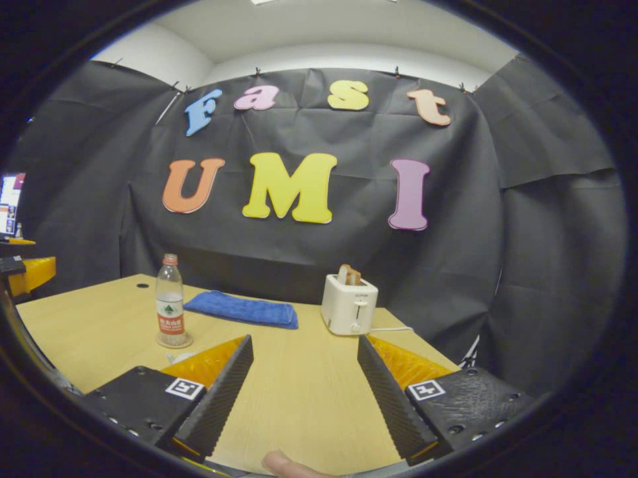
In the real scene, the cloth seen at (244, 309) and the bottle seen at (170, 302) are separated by 12.6in, point to point.
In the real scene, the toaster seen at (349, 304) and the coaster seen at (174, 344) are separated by 17.7in, point to point.
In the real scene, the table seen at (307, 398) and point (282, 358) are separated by 6.0in, point to point.
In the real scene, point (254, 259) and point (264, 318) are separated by 11.9in, point to point.
